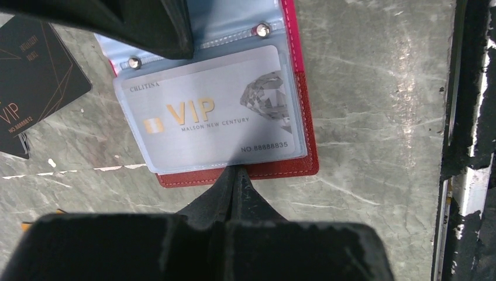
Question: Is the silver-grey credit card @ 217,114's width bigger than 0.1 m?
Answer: no

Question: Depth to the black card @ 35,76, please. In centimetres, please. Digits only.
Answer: 15.7

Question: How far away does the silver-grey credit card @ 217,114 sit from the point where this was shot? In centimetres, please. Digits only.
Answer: 12.8

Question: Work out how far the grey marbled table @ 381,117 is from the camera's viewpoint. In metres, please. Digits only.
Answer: 0.126

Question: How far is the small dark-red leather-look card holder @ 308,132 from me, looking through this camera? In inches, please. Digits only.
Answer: 5.1

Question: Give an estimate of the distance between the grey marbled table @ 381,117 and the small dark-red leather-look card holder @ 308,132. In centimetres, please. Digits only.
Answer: 3.6

